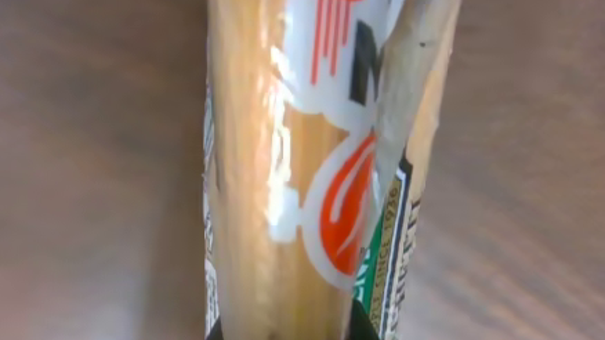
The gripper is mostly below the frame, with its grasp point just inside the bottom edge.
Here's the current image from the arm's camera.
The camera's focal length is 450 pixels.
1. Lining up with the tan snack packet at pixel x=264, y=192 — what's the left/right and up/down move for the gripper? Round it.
0.00 meters to the left / 0.05 meters up
